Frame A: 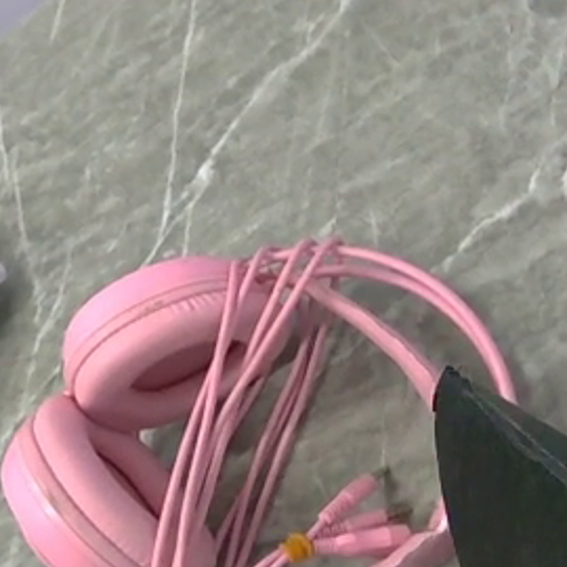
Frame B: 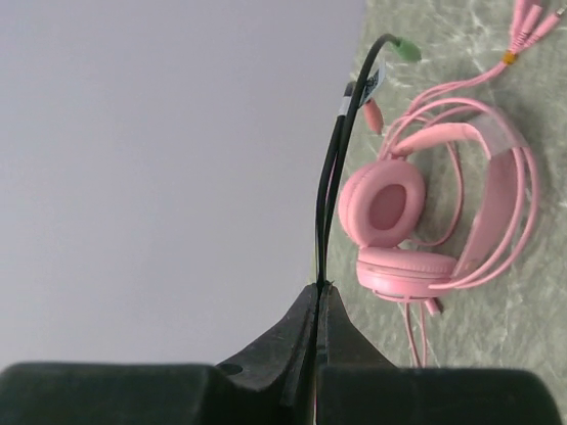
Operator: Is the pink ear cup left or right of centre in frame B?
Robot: Right.
